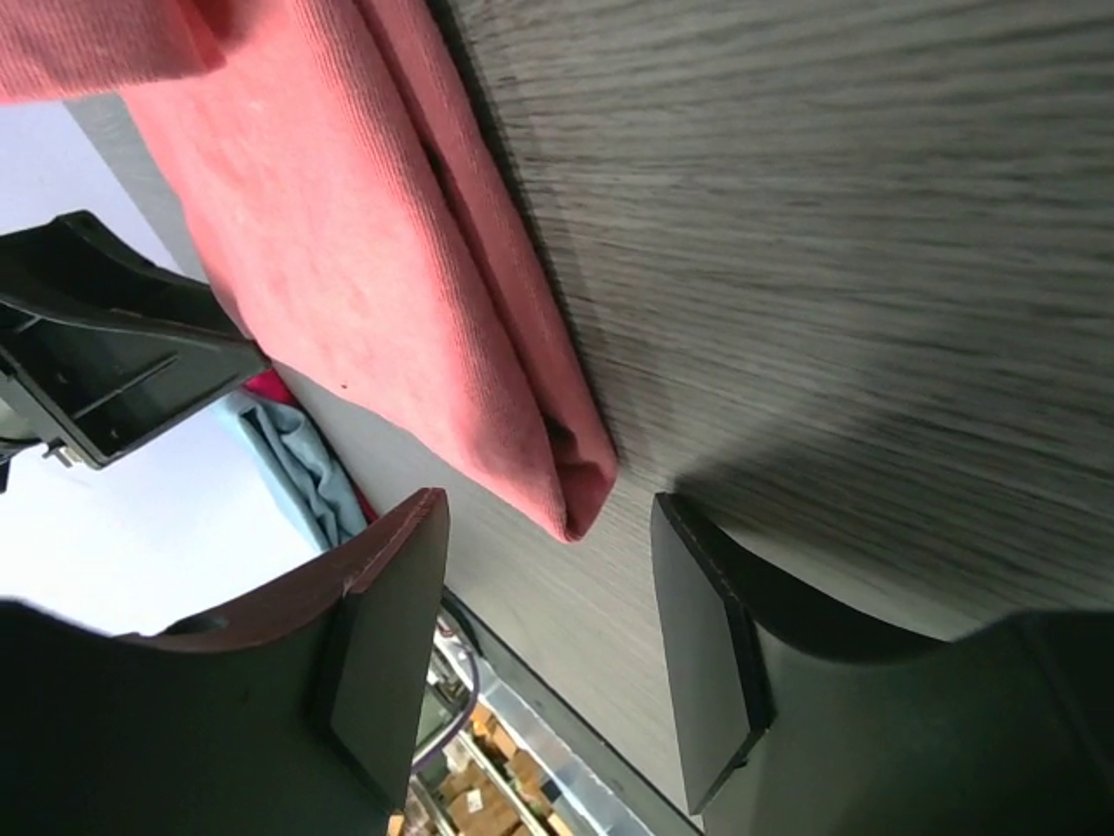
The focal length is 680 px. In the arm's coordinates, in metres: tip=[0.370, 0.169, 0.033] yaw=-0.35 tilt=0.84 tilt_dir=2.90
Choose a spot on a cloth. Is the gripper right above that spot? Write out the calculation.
Cloth: at (300, 121)
Where the gripper would land: (547, 499)
Error right in the image ≈ -0.067 m
Error up in the image ≈ 0.059 m
Image right, in the arm's axes = (cos(yaw), sin(yaw)) = (cos(-0.35), sin(-0.35)) = (0.939, -0.343)
Image up, in the arm's axes = (-sin(yaw), cos(yaw)) = (0.343, 0.939)
Move = error right * image right + error up * image up = -0.067 * (0.939, -0.343) + 0.059 * (0.343, 0.939) = (-0.043, 0.078) m
New position = tip + move = (0.370, 0.169) + (-0.043, 0.078) = (0.327, 0.247) m
Length of the move = sqrt((-0.043)^2 + 0.078^2) = 0.089 m
Lined up (within 0.02 m)? 0.089 >= 0.02, so no
